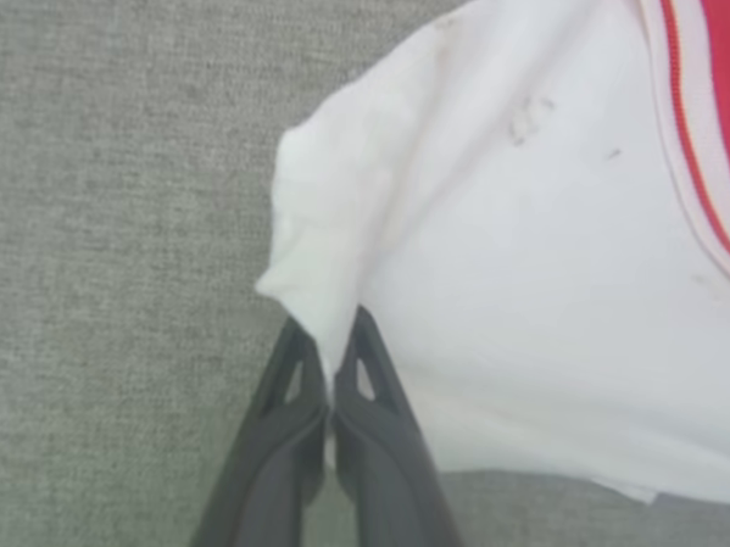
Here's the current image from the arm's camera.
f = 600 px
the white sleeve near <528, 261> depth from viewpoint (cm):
13.6
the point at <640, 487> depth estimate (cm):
13.6
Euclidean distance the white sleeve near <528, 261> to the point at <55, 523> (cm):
11.5
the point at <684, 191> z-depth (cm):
14.6
